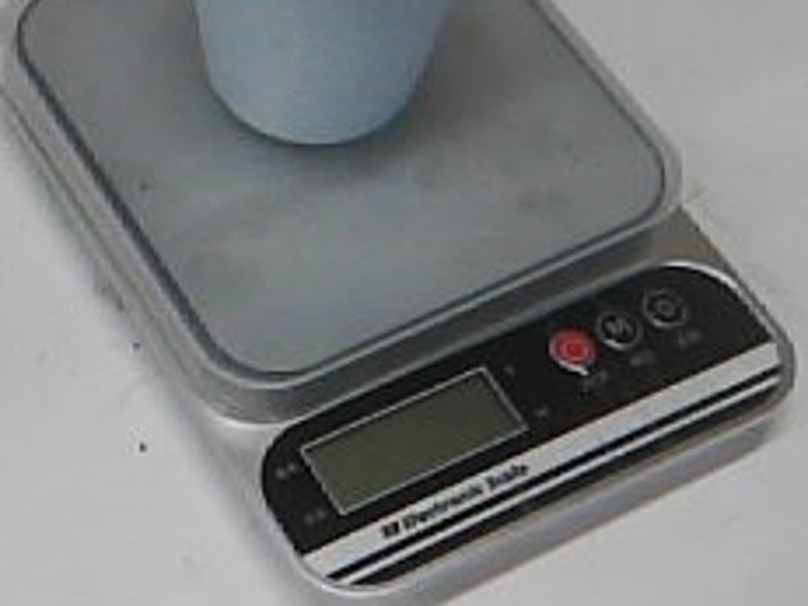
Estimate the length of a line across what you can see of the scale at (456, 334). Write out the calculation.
Real span ≈ 14.3 cm
Edge pixels: (157, 355), (608, 81)
Apparent span = √((608 - 157)² + (355 - 81)²) = 528 px
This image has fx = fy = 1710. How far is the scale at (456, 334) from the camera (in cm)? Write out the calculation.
Distance = focal length · real span / apparent span = 1710 · 14.3 / 528 = 46.3 cm
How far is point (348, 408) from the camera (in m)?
0.423
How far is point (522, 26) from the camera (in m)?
0.469
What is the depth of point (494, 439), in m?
0.422
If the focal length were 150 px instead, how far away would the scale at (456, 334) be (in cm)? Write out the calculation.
Distance = focal length · real span / apparent span = 150 · 14.3 / 528 = 4.1 cm
